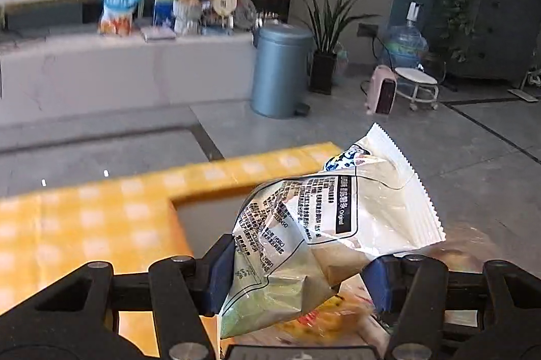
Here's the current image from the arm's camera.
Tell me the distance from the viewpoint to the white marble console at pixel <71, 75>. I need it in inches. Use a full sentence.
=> The estimated depth of the white marble console at pixel <71, 75> from the camera is 50.5 in.
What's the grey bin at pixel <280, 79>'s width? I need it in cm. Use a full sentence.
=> The physical width of the grey bin at pixel <280, 79> comes out to 21.8 cm.
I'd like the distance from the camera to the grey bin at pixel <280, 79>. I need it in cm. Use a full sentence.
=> In camera coordinates, the grey bin at pixel <280, 79> has a depth of 158.4 cm.
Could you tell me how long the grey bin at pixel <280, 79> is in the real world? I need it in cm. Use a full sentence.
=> In the real world, the longest dimension of the grey bin at pixel <280, 79> is about 40.5 cm.
